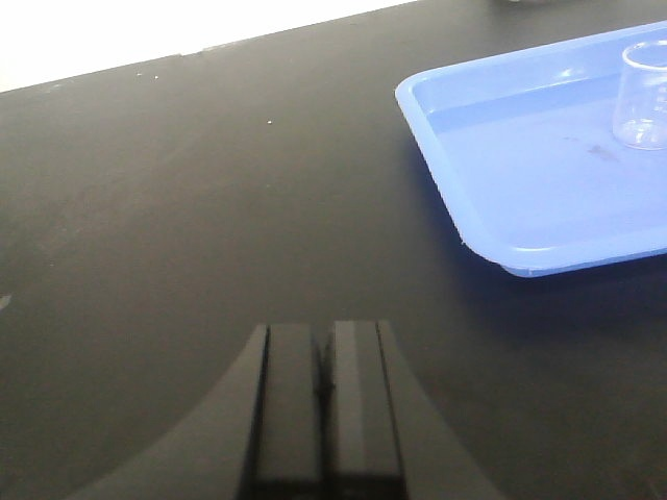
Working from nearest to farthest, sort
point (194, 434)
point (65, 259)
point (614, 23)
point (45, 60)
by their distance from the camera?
point (194, 434) → point (65, 259) → point (614, 23) → point (45, 60)

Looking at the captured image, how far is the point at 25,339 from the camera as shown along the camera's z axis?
32.0cm

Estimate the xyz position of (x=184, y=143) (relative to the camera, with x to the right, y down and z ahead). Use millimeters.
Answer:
(-138, -85, 508)

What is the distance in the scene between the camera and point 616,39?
16.95 inches

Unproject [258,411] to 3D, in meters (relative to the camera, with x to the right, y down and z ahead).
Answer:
(-0.011, 0.029, 0.082)

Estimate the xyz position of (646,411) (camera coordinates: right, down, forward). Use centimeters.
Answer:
(13.3, 7.6, 21.3)

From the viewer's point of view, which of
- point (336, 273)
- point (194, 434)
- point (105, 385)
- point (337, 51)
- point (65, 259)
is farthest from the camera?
point (337, 51)

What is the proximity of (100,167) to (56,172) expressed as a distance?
47 millimetres

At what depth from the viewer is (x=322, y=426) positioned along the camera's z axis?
8.1 centimetres

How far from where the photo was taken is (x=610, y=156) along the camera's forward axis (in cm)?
35.1

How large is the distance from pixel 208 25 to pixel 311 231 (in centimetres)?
50.0

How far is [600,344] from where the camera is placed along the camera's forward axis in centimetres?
24.1

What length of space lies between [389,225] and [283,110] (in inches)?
9.19

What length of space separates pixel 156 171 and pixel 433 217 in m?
0.264

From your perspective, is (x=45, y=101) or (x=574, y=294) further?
(x=45, y=101)

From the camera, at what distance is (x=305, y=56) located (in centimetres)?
63.8

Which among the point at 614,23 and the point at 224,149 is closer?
the point at 224,149

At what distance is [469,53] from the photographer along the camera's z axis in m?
0.547

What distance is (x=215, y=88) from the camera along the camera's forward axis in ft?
2.011

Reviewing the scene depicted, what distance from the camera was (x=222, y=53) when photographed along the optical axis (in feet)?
2.320

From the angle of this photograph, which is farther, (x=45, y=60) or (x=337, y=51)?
(x=45, y=60)

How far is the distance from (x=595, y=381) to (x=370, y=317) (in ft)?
0.359

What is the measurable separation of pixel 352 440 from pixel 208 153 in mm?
430
